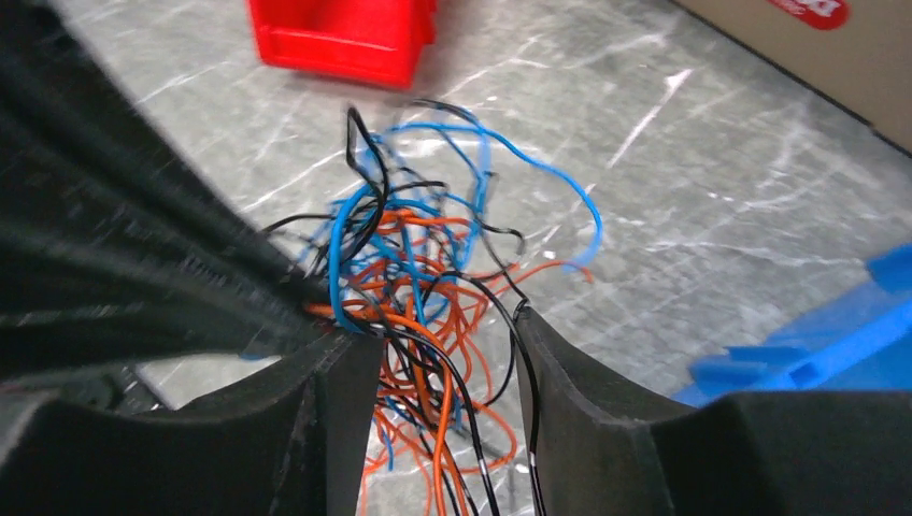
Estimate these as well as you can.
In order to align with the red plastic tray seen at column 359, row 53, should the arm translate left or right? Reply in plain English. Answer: For alignment with the red plastic tray, the direction of travel is left.
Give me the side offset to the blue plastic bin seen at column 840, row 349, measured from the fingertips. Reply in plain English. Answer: The horizontal offset in the image from the tool tip to the blue plastic bin is 0.164 m to the right.
